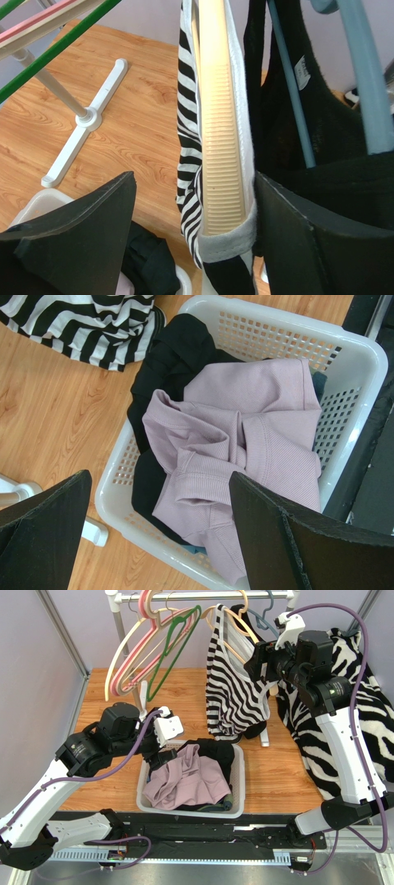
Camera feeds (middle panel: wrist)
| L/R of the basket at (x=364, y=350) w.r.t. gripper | right |
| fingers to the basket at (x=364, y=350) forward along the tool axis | 20 cm |
